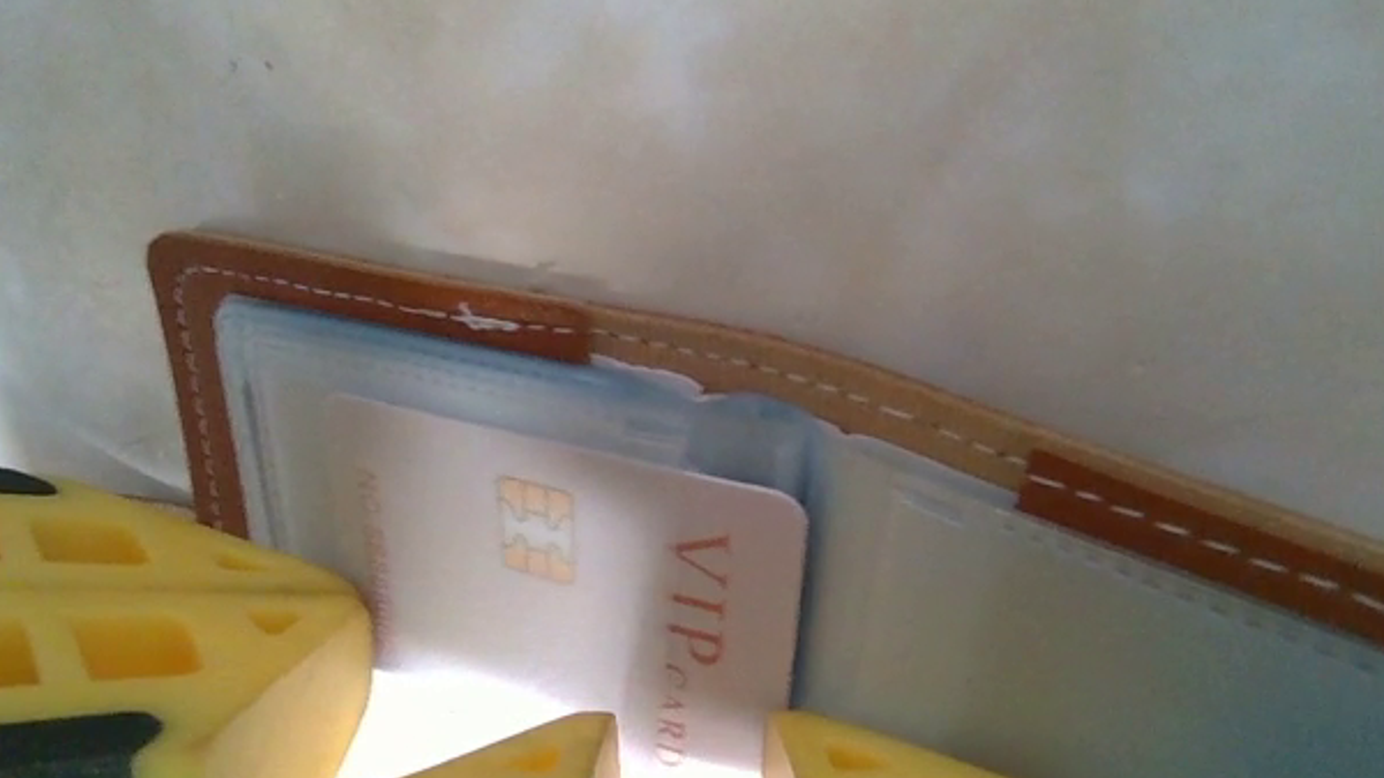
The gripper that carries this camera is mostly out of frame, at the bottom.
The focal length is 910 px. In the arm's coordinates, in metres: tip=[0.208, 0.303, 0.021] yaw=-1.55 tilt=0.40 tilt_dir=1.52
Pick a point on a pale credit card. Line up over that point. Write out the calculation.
Pale credit card: at (580, 575)
Going straight down, the gripper lands at: (704, 738)
Gap right in the image ≈ -0.014 m
Gap up in the image ≈ 0.016 m
Image right, in the arm's axes = (cos(yaw), sin(yaw)) = (cos(-1.55), sin(-1.55)) = (0.021, -1.000)
Image up, in the arm's axes = (-sin(yaw), cos(yaw)) = (1.000, 0.021)
Move = gap right * image right + gap up * image up = -0.014 * (0.021, -1.000) + 0.016 * (1.000, 0.021) = (0.016, 0.014) m
Target = tip + move = (0.208, 0.303) + (0.016, 0.014) = (0.224, 0.317) m
Distance to move = sqrt(0.016^2 + 0.014^2) = 0.021 m
Lined up before moving (within 0.02 m)? 0.021 >= 0.02, so no
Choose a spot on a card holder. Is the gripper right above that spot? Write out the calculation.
Card holder: at (1189, 656)
Going straight down, the gripper lands at: (704, 738)
Gap right in the image ≈ 0.042 m
Gap up in the image ≈ 0.024 m
Image right, in the arm's axes = (cos(yaw), sin(yaw)) = (cos(-1.55), sin(-1.55)) = (0.021, -1.000)
Image up, in the arm's axes = (-sin(yaw), cos(yaw)) = (1.000, 0.021)
Move = gap right * image right + gap up * image up = 0.042 * (0.021, -1.000) + 0.024 * (1.000, 0.021) = (0.025, -0.041) m
Target = tip + move = (0.208, 0.303) + (0.025, -0.041) = (0.233, 0.262) m
Distance to move = sqrt(0.025^2 + (-0.041)^2) = 0.048 m
Lined up (within 0.02 m)? 0.048 >= 0.02, so no
